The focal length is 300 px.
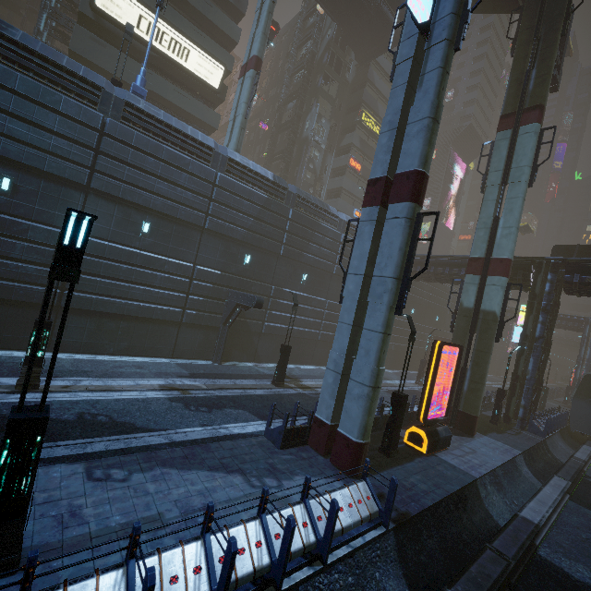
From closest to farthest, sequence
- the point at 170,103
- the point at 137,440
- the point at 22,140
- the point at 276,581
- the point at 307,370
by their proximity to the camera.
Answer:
the point at 276,581
the point at 137,440
the point at 22,140
the point at 307,370
the point at 170,103

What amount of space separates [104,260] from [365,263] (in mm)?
13279

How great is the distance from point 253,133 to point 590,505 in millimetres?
53948

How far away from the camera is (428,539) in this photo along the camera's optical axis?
8328 millimetres

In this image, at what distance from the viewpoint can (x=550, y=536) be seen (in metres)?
10.8

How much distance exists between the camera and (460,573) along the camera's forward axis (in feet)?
23.3

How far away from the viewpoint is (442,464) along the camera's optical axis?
39.5 feet

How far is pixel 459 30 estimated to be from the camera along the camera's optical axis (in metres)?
9.77

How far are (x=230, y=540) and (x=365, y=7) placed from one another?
4572 cm

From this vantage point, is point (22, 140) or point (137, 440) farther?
point (22, 140)

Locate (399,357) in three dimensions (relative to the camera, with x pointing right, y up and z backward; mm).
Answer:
(12316, -7389, -35031)

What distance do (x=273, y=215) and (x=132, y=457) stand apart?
16969 millimetres

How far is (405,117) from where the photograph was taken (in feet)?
35.5

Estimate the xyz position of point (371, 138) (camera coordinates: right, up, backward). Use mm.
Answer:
(10715, 22015, -41562)

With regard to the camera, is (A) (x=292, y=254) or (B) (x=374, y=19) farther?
(B) (x=374, y=19)

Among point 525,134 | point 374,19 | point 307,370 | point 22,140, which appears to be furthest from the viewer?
point 374,19

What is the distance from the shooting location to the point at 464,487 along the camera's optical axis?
10.7m

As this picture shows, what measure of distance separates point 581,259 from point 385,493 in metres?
20.6

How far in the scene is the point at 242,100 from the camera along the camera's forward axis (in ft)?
71.9

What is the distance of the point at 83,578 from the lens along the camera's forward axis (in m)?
4.08

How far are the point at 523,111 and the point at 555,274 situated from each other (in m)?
11.1

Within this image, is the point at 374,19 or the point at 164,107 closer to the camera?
the point at 164,107

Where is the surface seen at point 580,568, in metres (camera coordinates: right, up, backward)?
(9.06, -8.68, -9.40)
